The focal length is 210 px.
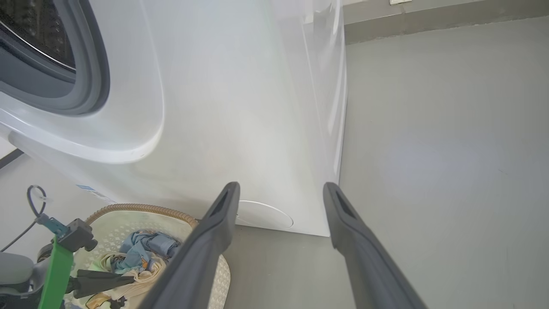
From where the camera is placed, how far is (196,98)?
16.4 cm

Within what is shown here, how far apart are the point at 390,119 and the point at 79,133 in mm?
556

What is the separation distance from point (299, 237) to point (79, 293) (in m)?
0.310

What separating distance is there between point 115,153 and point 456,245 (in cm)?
48.0

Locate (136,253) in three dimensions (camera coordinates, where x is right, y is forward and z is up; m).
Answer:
(-0.221, 0.331, -0.161)

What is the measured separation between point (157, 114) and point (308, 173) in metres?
0.161

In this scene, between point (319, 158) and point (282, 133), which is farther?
point (319, 158)

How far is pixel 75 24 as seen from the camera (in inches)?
6.13

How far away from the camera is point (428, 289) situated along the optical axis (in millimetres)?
242

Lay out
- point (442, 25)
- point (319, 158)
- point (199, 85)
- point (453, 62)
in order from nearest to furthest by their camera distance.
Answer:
point (199, 85), point (319, 158), point (453, 62), point (442, 25)

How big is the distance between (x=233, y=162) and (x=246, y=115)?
0.070 metres

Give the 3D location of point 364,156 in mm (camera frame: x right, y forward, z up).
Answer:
(176, 405, -5)

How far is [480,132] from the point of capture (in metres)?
0.361

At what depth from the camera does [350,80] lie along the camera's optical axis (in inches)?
23.13

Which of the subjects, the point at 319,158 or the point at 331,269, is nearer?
the point at 319,158

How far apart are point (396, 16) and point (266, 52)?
0.708 meters

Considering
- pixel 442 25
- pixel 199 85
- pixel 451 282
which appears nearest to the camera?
pixel 199 85

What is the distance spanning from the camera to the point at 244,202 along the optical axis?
11.30 inches

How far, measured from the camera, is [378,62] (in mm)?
597

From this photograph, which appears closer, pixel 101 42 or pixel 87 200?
pixel 101 42

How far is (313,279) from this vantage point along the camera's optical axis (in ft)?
0.954

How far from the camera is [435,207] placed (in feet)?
0.991

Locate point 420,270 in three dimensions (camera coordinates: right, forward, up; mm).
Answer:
(186, 258, -147)
